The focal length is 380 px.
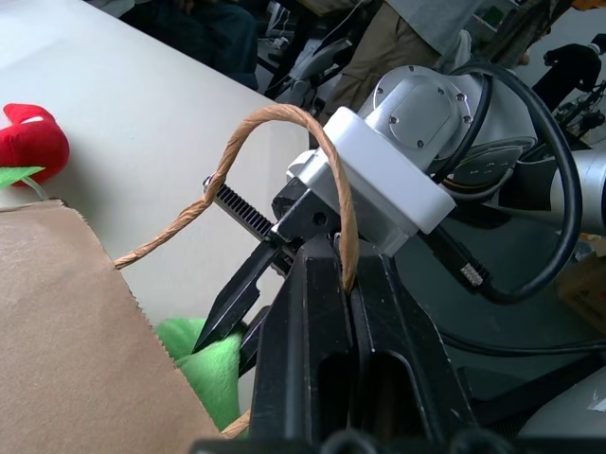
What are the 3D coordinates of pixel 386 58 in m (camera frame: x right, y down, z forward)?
(0.231, -0.468, 1.032)

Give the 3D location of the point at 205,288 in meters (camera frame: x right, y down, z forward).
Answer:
(-0.070, 0.044, 0.273)

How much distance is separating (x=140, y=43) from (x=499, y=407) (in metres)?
0.66

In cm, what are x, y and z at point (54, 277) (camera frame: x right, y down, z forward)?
(-7.8, 1.6, 11.7)

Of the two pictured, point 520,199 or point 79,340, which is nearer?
point 79,340

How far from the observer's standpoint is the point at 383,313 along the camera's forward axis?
64 millimetres

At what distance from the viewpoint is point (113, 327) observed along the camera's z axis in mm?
113

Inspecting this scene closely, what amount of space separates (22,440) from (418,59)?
3.754 ft

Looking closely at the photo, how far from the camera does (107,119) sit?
348 millimetres

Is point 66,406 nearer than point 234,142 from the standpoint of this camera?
Yes

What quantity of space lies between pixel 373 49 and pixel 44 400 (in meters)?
1.11

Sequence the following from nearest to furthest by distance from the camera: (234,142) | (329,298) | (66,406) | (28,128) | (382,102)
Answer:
1. (329,298)
2. (66,406)
3. (234,142)
4. (382,102)
5. (28,128)

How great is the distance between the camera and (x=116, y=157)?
0.32m

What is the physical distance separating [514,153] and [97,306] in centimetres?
23.4

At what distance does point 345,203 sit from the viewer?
0.08 metres

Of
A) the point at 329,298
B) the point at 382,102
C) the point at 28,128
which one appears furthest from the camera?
the point at 28,128

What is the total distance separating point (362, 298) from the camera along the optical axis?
0.07 m

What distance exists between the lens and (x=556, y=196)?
9.66 inches

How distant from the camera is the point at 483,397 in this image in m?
0.51

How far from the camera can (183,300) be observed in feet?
0.84

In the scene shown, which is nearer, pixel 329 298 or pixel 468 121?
pixel 329 298

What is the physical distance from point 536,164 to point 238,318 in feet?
0.72
